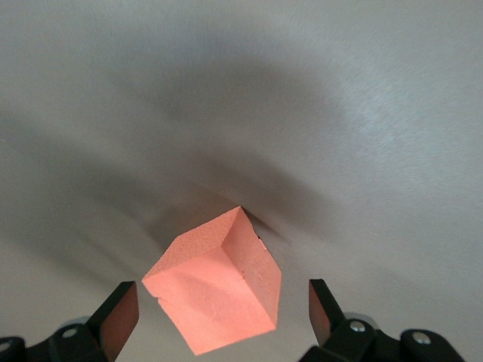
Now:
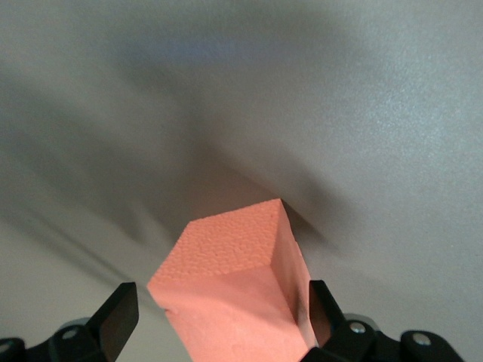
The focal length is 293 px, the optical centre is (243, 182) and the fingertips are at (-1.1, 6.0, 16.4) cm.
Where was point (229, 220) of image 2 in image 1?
[203, 228]
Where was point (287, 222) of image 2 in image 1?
[248, 223]
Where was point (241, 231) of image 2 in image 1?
[209, 233]
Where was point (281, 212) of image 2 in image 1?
[241, 215]
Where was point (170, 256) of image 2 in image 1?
[160, 259]
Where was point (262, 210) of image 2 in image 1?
[226, 216]
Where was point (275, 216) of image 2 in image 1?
[233, 218]
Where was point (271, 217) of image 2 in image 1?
[230, 219]
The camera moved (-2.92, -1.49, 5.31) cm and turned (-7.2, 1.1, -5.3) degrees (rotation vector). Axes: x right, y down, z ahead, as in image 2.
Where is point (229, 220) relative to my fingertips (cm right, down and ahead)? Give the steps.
Same point in image 1: (203, 228)
Lens distortion: small
Without the rotation = (203, 228) rotated by (7.2, -1.1, 5.3) degrees = (195, 187)
Parallax in x = 195 − 229 = -34 px
Pixels from centre = 195 − 243 = -48 px
Depth = (focal length × move right − pixels from centre × move ahead) / parallax = (293 × (-2.92) − (-48) × 5.31) / (-34) = (-855.56 − (-254.88)) / (-34) = -600.68 / (-34) = 17.7 cm
Right of the camera = (x − centre x) × depth / focal length = (229 − 243) × 17.7 / 293 = -0.8 cm
Down from the camera = (y − centre y) × depth / focal length = (220 − 182) × 17.7 / 293 = 2.3 cm
Offset = (right, down, depth) − fingertips = (-0.8, 2.3, 17.7) − (-1.1, 6.0, 16.4) = (0.3, -3.7, 1.3) cm
Would closing now pinch that exact spot? no
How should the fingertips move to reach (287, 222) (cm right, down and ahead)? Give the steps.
Same point in image 1: (248, 223)
Lens distortion: small
Without the rotation = (248, 223) rotated by (7.2, -1.1, 5.3) degrees = (240, 186)
Parallax in x = 240 − 287 = -47 px
Pixels from centre = 240 − 243 = -3 px
Depth = (focal length × move right − pixels from centre × move ahead) / parallax = (293 × (-2.92) − (-3) × 5.31) / (-47) = (-855.56 − (-15.93)) / (-47) = -839.63 / (-47) = 17.9 cm
Right of the camera = (x − centre x) × depth / focal length = (287 − 243) × 17.9 / 293 = 2.7 cm
Down from the camera = (y − centre y) × depth / focal length = (222 − 182) × 17.9 / 293 = 2.4 cm
Offset = (right, down, depth) − fingertips = (2.7, 2.4, 17.9) − (-1.1, 6.0, 16.4) = (3.8, -3.6, 1.5) cm
Would closing now pinch that exact spot? no
